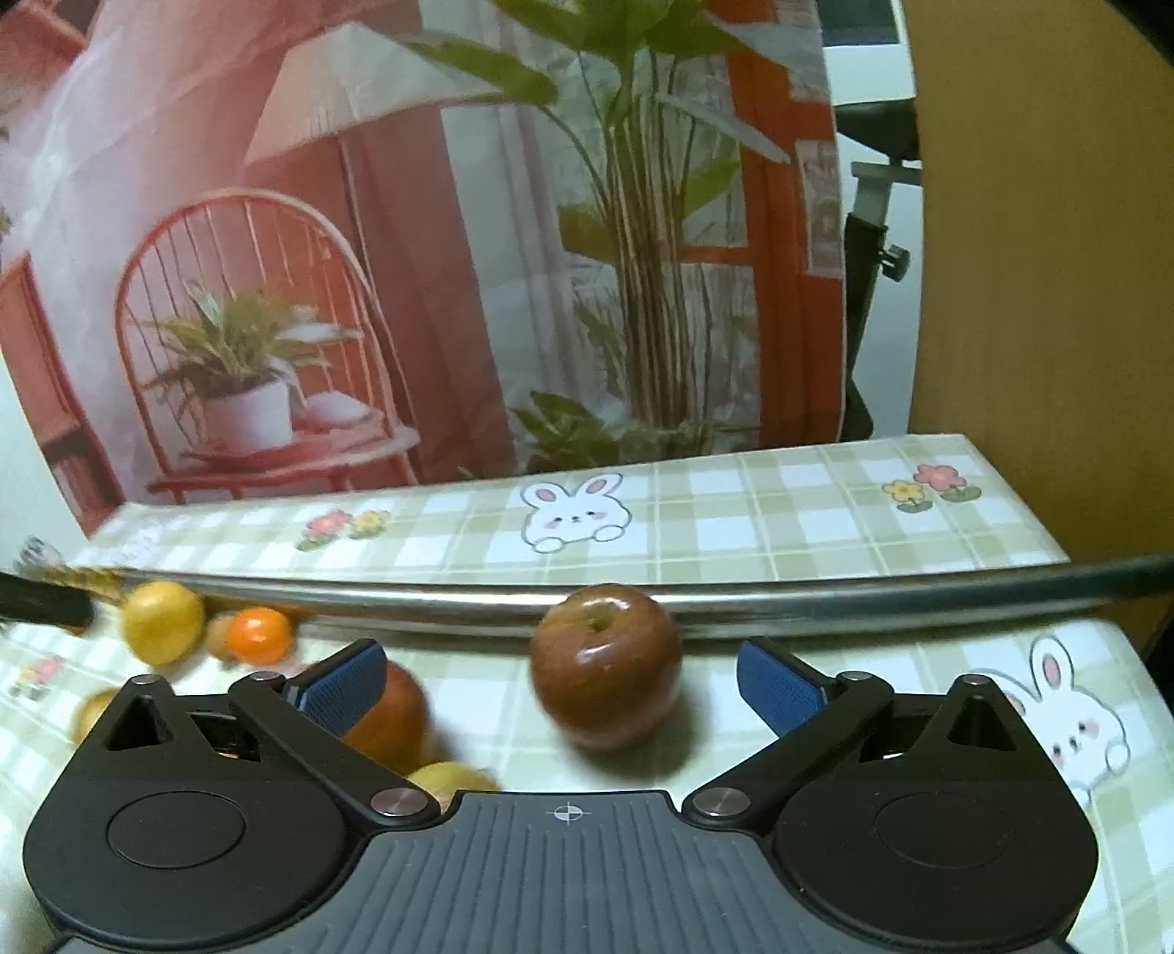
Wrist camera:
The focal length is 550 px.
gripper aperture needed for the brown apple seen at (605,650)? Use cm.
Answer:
5.8 cm
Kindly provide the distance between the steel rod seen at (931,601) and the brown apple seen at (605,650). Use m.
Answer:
0.163 m
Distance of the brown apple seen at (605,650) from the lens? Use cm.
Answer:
19.5 cm
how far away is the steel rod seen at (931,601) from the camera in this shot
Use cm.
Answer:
22.0 cm
